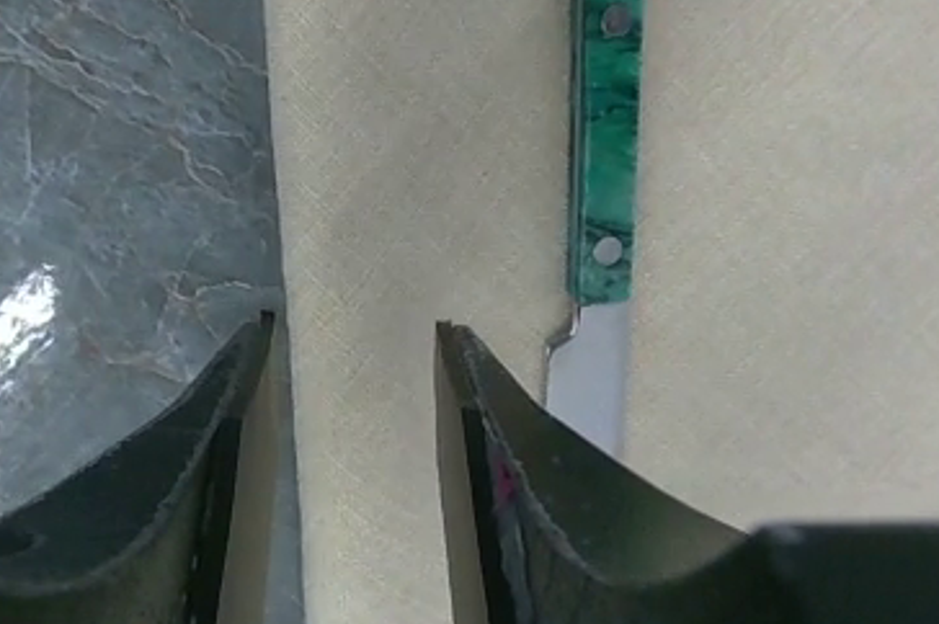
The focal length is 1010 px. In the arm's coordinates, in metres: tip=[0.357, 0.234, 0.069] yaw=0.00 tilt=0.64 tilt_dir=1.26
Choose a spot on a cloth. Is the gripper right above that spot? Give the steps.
Cloth: pixel (922, 176)
Spot straight below the gripper: (298, 246)
Offset right in the picture ≈ 0.141 m
Offset up in the picture ≈ 0.007 m
Picture right, in the arm's axes = (cos(yaw), sin(yaw)) = (cos(0.00), sin(0.00)) = (1.000, 0.000)
Picture up, in the arm's axes = (-sin(yaw), cos(yaw)) = (0.000, 1.000)
Move = offset right × picture right + offset up × picture up = 0.141 × (1.000, 0.000) + 0.007 × (0.000, 1.000) = (0.141, 0.007) m
Goal = tip + move = (0.357, 0.234) + (0.141, 0.007) = (0.498, 0.241) m
Length of the move = √(0.141² + 0.007²) = 0.141 m
Lined up (within 0.02 m)? 0.141 ≥ 0.02, so no
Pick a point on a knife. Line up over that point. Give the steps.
Knife: pixel (589, 357)
Spot straight below the gripper: (298, 246)
Offset right in the picture ≈ 0.064 m
Offset up in the picture ≈ -0.030 m
Picture right, in the arm's axes = (cos(yaw), sin(yaw)) = (cos(0.00), sin(0.00)) = (1.000, 0.000)
Picture up, in the arm's axes = (-sin(yaw), cos(yaw)) = (0.000, 1.000)
Move = offset right × picture right + offset up × picture up = 0.064 × (1.000, 0.000) + (-0.030) × (0.000, 1.000) = (0.064, -0.030) m
Goal = tip + move = (0.357, 0.234) + (0.064, -0.030) = (0.421, 0.204) m
Length of the move = √(0.064² + (-0.030)²) = 0.071 m
Lined up before moving (within 0.02 m)? 0.071 ≥ 0.02, so no
